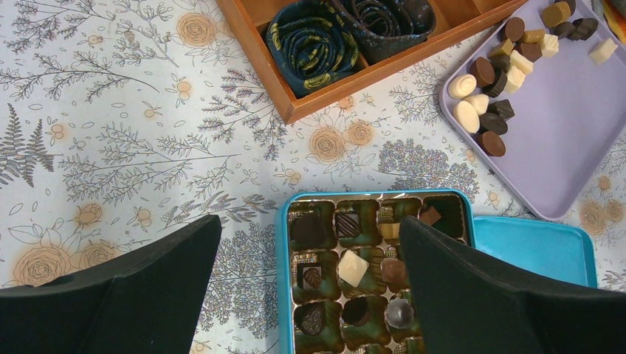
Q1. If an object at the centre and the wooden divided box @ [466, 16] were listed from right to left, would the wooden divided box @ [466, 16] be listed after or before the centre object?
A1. Before.

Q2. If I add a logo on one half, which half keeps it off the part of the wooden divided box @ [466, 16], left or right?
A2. Left.

